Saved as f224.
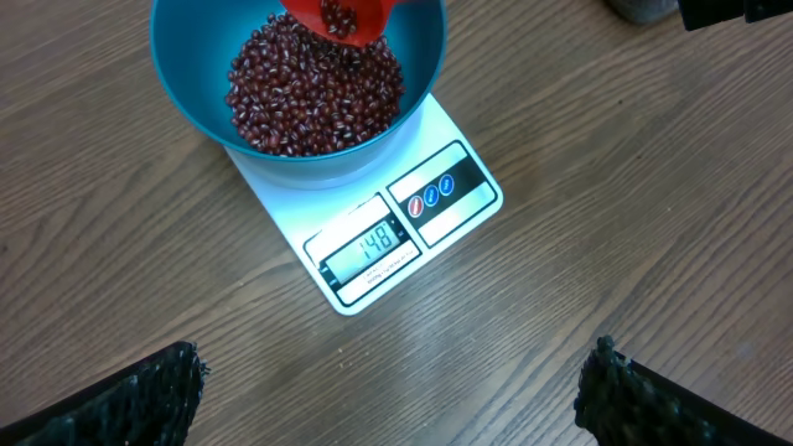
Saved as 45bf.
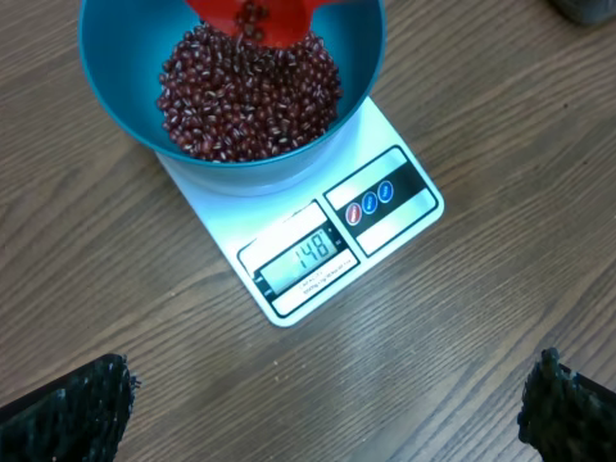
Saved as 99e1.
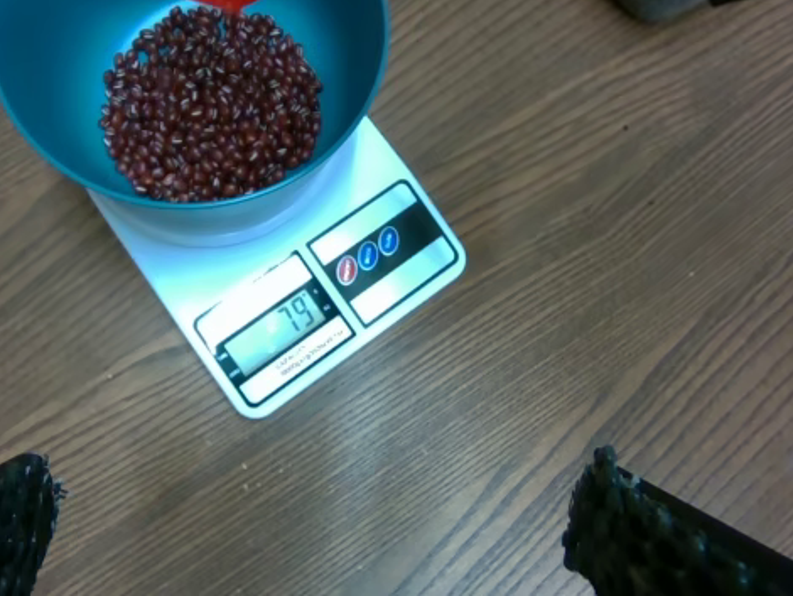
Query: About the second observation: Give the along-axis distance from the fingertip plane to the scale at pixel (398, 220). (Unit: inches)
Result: 8
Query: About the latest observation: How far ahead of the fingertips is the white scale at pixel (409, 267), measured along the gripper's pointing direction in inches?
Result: 8
